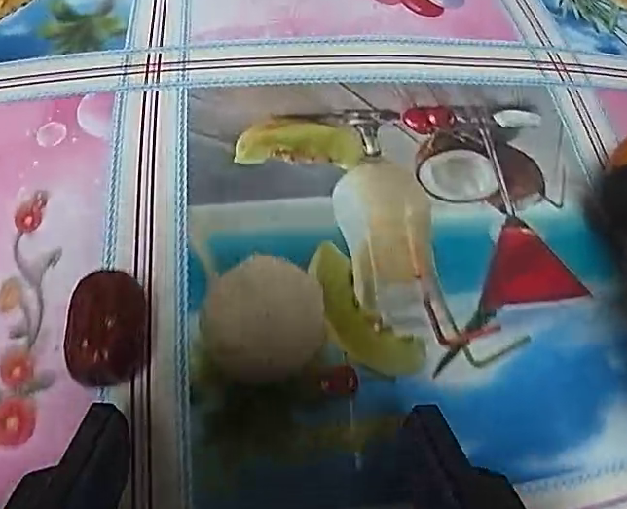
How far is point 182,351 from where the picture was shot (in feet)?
0.45

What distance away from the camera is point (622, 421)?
13.8 centimetres

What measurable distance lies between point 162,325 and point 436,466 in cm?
7.5

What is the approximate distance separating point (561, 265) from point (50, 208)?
14.3 cm

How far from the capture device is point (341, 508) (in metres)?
0.12

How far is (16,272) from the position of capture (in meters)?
0.14

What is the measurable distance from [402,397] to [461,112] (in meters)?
0.10

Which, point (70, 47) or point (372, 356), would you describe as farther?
point (70, 47)

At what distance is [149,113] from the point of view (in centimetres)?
17.4

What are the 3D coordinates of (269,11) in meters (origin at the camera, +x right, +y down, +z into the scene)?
(-0.015, -0.087, 0.203)

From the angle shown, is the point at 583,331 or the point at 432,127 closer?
the point at 583,331

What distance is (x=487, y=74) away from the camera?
19.5 cm

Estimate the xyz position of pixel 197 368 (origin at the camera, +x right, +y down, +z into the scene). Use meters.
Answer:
(-0.027, 0.027, 0.136)

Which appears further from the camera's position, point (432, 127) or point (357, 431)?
point (432, 127)

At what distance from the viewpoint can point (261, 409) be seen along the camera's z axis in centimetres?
13.3

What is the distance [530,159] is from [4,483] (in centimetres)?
17.1

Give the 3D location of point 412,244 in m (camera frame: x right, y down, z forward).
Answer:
(0.026, -0.003, 0.158)

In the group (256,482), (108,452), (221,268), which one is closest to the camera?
(108,452)

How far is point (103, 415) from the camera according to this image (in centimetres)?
10.7

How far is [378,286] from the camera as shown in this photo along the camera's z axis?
15.1 cm

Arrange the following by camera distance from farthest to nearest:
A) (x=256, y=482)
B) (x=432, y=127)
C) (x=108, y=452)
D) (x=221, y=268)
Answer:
(x=432, y=127)
(x=221, y=268)
(x=256, y=482)
(x=108, y=452)

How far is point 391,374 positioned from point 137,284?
0.208 ft
